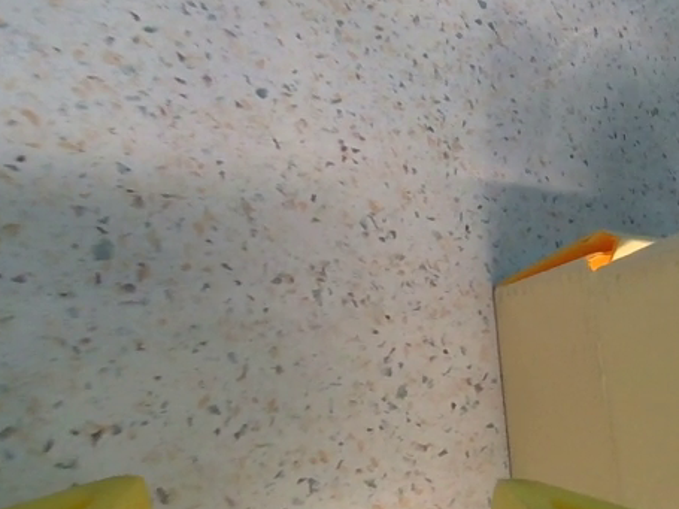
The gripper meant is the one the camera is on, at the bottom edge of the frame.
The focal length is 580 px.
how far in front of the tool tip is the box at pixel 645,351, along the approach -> About 4.6 centimeters.
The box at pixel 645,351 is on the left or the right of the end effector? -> Right.
